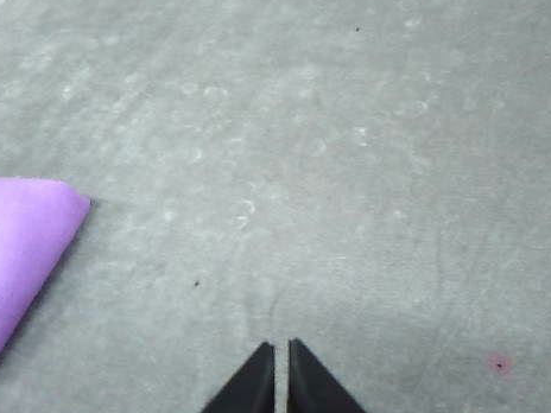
the surface at (501, 239) observed depth: 0.279m
the surface at (97, 38) distance from viewpoint: 0.483m
the surface at (206, 319) depth from viewpoint: 0.281m
the surface at (147, 171)–the surface at (97, 38) distance: 0.188m
distance camera to the surface at (16, 275): 0.296m
the surface at (38, 190) depth (from camera): 0.317m
closer to viewer the surface at (40, 273) vs the surface at (147, 171): the surface at (40, 273)
